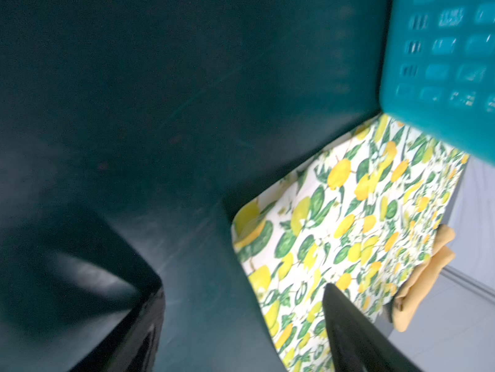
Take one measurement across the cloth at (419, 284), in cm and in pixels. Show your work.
Real size ≈ 23.2 cm
Opposite edges: (393, 325), (453, 231)
Size in the image = sqrt((453 - 393)^2 + (325 - 231)^2) = 112 px
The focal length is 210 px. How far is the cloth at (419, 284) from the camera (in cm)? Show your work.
Depth = focal length * real size / size in the image = 210 * 23.2 / 112 = 43.5 cm
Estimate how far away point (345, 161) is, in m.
0.14
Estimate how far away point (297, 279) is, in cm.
15.3
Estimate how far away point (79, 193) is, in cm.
6.5
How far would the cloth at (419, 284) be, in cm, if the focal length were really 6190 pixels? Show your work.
Depth = focal length * real size / size in the image = 6190 * 23.2 / 112 = 1282.2 cm
